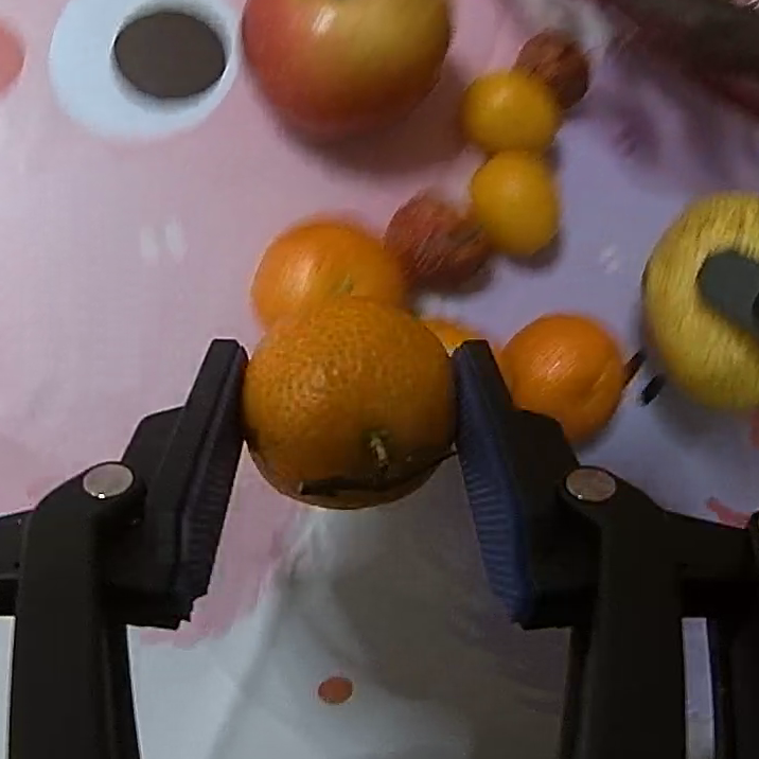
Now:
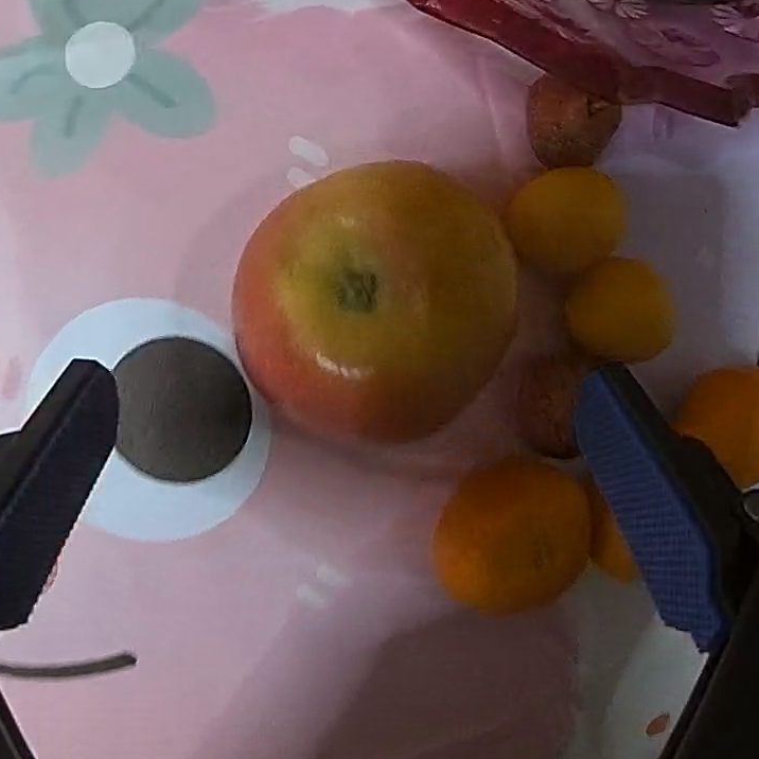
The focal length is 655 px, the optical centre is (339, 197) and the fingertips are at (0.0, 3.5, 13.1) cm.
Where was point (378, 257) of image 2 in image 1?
out of view
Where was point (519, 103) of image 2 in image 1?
[520, 43]
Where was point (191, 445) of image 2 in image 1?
[161, 73]
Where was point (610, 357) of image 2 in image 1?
[491, 234]
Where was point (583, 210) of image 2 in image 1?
[527, 102]
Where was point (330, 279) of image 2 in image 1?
out of view
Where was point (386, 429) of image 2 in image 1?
[305, 112]
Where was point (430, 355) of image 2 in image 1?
[369, 34]
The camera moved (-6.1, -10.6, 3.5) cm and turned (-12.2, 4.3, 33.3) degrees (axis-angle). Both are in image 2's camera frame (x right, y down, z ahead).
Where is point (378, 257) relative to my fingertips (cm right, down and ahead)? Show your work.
Same point in image 1: out of view, so can't triangulate
Estimated depth ≈ 13.4 cm
Right of the camera = (x − centre x) × depth ÷ focal length = (378 − 339) × 13.4 ÷ 655 = 0.8 cm
Down from the camera = (y − centre y) × depth ÷ focal length = (257 − 197) × 13.4 ÷ 655 = 1.2 cm
Offset = (right, down, depth) − fingertips = (0.8, 1.2, 13.4) − (0.0, 3.5, 13.1) = (0.8, -2.3, 0.3) cm
Would the fingertips close on that exact spot? no
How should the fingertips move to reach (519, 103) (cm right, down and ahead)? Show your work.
Same point in image 1: (520, 43)
Lens distortion: small
With the camera's turn undone = (520, 43) rotated by (12.2, -4.3, -33.3) degrees = (321, -172)
Disparity in y = -172 − 103 = -275 px
Pixels from centre = -172 − 197 = -369 px
Depth = (focal length × move down − pixels from centre × move ahead) ÷ disparity = (655 × (-10.6) − (-369) × 3.5) ÷ (-275) = (-6943 − (-1291.5)) ÷ (-275) = -5651.5 ÷ (-275) = 20.6 cm
Right of the camera ≈ 5.8 cm
Down from the camera ≈ -3.0 cm
Offset = (right, down, depth) − fingertips = (5.8, -3.0, 20.6) − (0.0, 3.5, 13.1) = (5.8, -6.5, 7.5) cm
Would the fingertips close on that exact spot? no
